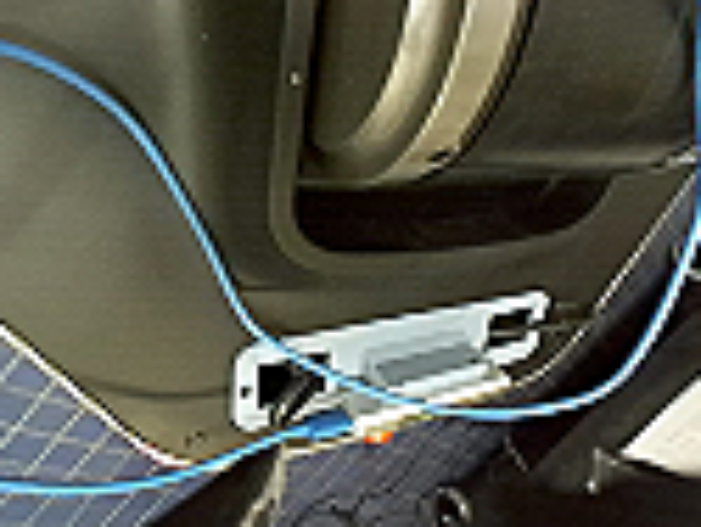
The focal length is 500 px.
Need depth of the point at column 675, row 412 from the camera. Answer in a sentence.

Its depth is about 94.6 centimetres.

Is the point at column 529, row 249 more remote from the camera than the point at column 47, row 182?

yes

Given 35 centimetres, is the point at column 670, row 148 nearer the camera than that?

yes

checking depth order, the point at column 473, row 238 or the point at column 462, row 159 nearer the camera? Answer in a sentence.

It looks like the point at column 462, row 159 is nearer.

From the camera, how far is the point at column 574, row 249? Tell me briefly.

Estimated at 33.8 centimetres.

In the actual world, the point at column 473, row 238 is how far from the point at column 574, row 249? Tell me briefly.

~10.9 centimetres

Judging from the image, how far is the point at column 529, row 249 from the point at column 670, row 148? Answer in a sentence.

The distance is about 8.9 centimetres.

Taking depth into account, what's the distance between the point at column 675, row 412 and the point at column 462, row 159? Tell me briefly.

Approximately 102.1 centimetres.

